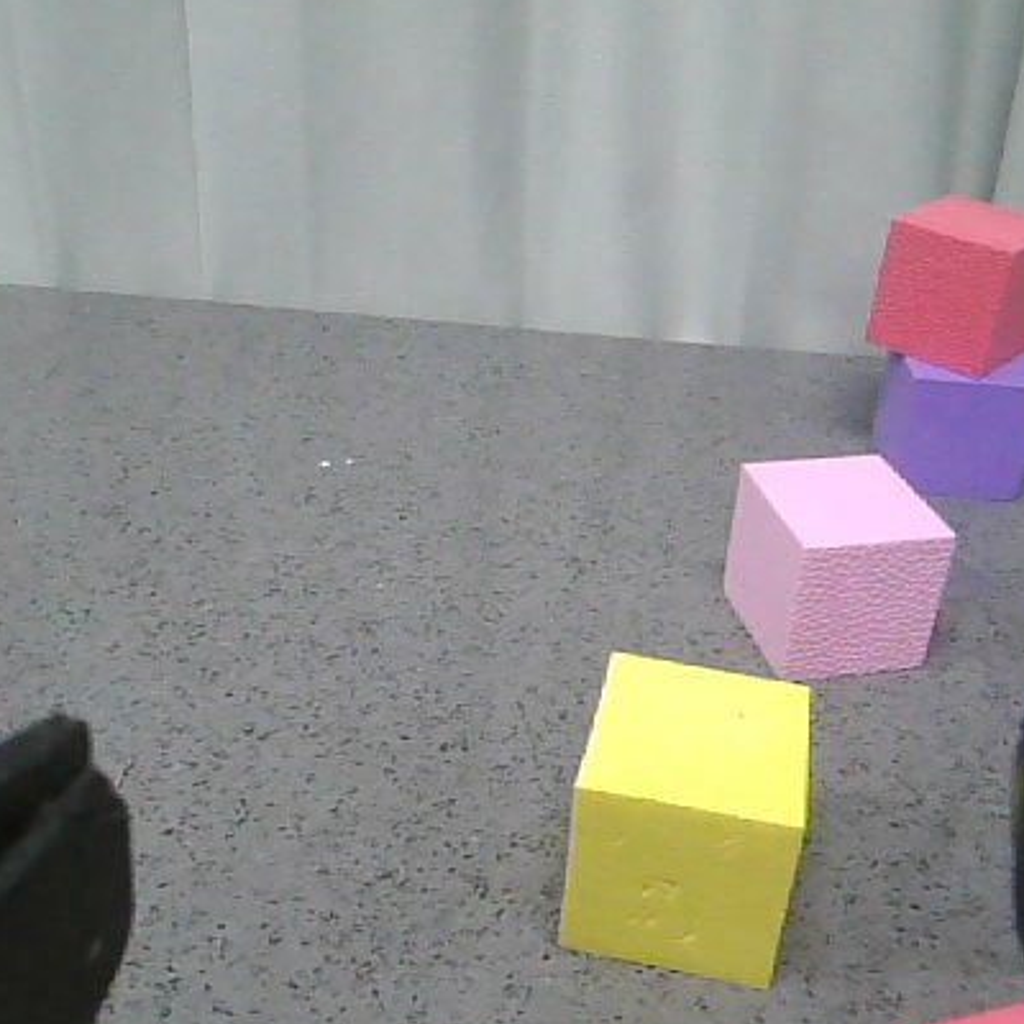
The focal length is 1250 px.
Trimming the picture strip by strip from its bottom, does the yellow cube at <695, 774> survive longer than the pink cube at <838, 551>?

no

Taking min over x of the image's centre point and the pink cube at <838, 551>, which would be picked, the object or the centre?

the centre

